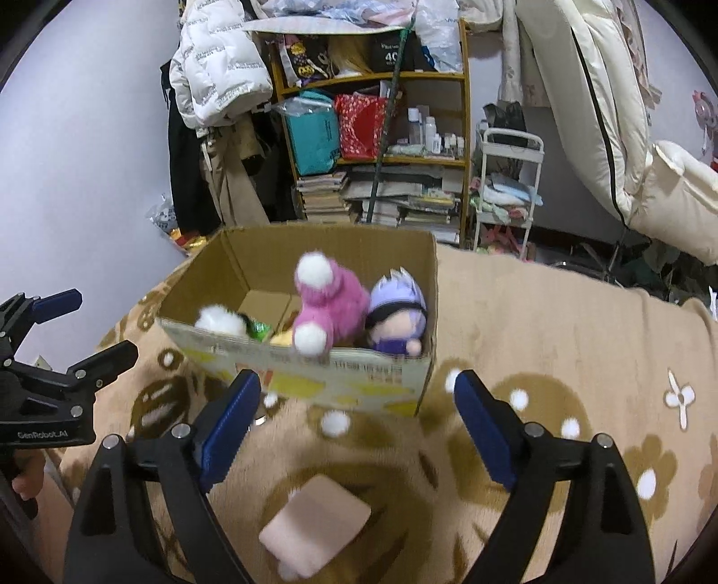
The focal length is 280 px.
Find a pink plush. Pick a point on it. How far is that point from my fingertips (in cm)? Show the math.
Where the fingertips would meet: pixel (359, 374), depth ≈ 12.9 cm
Pink plush: pixel (335, 301), depth ≈ 17.6 cm
Forward = object depth − fingertip depth = 17.6 − 12.9 = 4.7 cm
Right of the fingertips ≈ -1.5 cm
Down from the fingertips ≈ -3.5 cm
Straight-line distance = √(forward² + right² + down²) = √(4.7² + (-1.5)² + (-3.5)²) = 6.0 cm
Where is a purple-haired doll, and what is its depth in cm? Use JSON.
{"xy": [397, 305], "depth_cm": 23.0}
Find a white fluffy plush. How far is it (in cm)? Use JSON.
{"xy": [215, 319], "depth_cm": 23.4}
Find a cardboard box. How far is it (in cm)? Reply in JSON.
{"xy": [242, 270], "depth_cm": 34.3}
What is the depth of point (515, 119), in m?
0.569
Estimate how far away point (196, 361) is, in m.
0.249
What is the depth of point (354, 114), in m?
0.820
